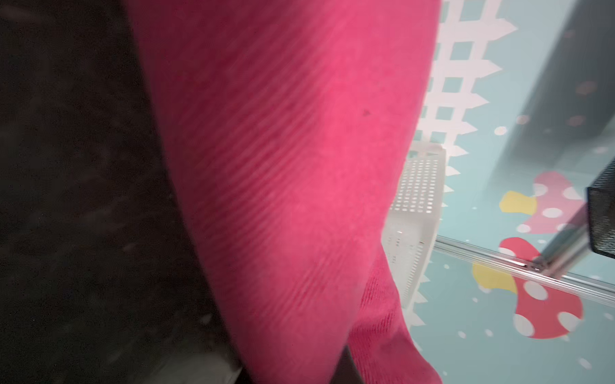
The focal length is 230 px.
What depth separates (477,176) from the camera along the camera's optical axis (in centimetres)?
57.8

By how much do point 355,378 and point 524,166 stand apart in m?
0.658

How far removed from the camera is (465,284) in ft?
2.314

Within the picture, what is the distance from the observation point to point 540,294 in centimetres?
65.1

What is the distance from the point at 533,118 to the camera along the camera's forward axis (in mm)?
454

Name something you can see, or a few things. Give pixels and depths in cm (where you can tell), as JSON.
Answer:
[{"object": "white plastic basket", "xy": [415, 213], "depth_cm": 44.4}, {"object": "pants", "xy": [276, 160]}]

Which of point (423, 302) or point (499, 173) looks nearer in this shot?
point (499, 173)

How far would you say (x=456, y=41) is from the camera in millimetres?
419

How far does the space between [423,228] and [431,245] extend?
0.030 meters

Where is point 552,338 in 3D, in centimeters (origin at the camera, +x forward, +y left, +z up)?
(58.5, -58.5, -32.6)

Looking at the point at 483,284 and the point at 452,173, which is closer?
the point at 452,173

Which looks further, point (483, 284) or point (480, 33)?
point (483, 284)

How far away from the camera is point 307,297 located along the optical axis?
0.203ft

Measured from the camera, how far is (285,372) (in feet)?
0.205

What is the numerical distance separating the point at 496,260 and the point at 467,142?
0.387 metres

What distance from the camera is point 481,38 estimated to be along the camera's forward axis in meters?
0.403

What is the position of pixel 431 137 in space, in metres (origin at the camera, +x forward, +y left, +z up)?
(0.559, -0.295, 0.123)

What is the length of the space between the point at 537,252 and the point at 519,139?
1.189 feet
